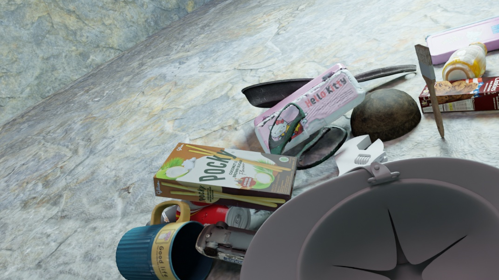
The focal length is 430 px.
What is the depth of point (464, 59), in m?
0.715
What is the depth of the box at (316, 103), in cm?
76.5
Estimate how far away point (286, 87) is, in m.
0.837
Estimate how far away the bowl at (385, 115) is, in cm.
72.9
